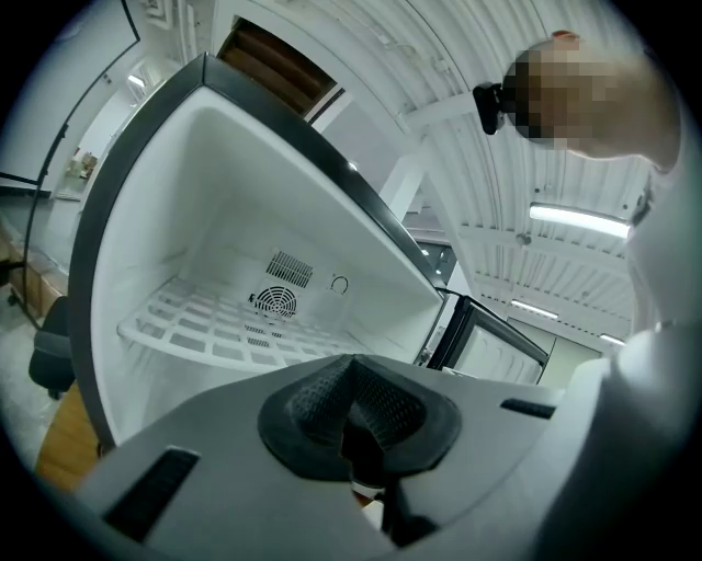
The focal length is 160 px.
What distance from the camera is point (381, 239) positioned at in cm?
14.3

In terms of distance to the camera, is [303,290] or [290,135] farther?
[303,290]

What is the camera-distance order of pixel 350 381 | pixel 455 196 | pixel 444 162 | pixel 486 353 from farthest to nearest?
pixel 455 196 → pixel 444 162 → pixel 486 353 → pixel 350 381

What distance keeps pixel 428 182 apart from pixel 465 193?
2.070 feet

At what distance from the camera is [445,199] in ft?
6.32

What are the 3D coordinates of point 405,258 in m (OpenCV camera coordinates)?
(0.058, -0.022, 0.173)

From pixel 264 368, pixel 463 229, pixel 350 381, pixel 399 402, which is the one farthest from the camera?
pixel 463 229

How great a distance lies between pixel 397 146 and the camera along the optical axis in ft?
4.66

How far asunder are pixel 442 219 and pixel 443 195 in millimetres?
469

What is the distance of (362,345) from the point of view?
347 mm

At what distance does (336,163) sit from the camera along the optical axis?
97mm

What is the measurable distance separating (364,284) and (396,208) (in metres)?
1.23

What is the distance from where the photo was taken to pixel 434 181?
5.507 ft

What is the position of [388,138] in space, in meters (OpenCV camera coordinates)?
(0.378, -1.434, 1.374)

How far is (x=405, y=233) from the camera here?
0.516 ft

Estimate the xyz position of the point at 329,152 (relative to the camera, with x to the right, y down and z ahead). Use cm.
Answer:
(-1.4, -8.2, 9.2)

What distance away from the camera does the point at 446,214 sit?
2.08 m

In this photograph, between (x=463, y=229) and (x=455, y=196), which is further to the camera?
(x=463, y=229)

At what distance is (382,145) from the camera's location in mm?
1770

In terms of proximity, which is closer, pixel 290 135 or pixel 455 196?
pixel 290 135

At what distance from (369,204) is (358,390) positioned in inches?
5.25

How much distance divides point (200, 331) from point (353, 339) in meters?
0.30

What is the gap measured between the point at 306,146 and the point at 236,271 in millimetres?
244
